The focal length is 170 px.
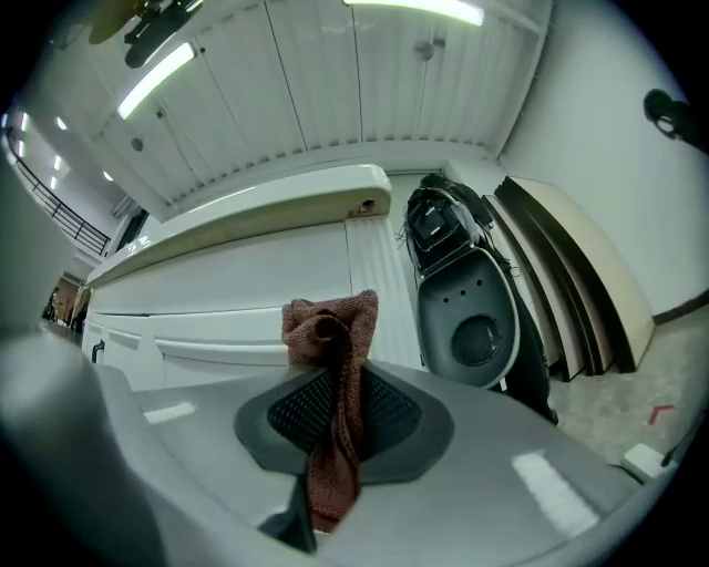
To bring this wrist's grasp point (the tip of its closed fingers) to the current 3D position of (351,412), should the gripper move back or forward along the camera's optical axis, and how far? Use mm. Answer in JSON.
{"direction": "back", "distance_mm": 18}

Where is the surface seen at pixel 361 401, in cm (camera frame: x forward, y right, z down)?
(9.2, 0.5, 7.9)

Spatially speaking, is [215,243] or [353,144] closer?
[215,243]

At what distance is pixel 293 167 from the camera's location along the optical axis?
190.8 cm

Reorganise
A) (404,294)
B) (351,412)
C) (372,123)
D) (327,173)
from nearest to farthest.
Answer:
(351,412), (404,294), (327,173), (372,123)

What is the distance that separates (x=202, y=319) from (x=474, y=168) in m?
2.672

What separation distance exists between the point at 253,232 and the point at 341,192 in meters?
0.117

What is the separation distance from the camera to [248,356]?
0.127m

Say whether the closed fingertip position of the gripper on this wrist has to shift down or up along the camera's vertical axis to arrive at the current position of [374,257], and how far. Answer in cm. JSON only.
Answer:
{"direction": "up", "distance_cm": 7.3}

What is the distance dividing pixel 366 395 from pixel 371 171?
0.204 m

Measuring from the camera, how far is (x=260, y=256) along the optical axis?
0.575 feet

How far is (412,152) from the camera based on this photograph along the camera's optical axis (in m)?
1.805

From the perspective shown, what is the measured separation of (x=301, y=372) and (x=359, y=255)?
11.6cm

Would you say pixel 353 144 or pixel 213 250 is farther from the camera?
pixel 353 144

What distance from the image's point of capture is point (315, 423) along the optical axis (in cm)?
7.4

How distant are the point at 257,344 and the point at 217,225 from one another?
14.9 centimetres

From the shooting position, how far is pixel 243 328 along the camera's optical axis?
0.441ft

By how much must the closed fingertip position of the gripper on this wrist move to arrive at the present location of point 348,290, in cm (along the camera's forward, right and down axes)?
(4.5, 0.2, -4.1)

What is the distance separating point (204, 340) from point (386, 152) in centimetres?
245.5

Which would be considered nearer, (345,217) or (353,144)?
(345,217)

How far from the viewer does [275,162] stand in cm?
192.2

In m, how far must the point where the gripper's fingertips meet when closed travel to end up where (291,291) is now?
0.082

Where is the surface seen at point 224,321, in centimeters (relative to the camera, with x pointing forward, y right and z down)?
(13.8, -12.7, 4.3)

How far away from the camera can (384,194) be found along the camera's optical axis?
0.524 ft

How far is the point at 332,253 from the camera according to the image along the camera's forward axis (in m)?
0.170

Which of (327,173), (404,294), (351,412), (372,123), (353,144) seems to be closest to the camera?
(351,412)

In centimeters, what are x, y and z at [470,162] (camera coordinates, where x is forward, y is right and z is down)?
(168.2, 154.1, -152.8)
